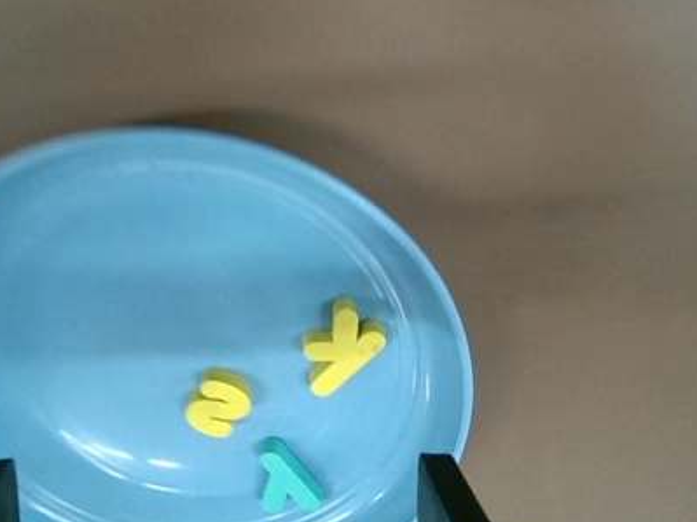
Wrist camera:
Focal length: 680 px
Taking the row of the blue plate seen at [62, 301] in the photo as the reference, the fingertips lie below it.
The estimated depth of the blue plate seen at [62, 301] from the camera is 234 millimetres.
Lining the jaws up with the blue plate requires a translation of 60 millimetres to the left and 26 millimetres up.
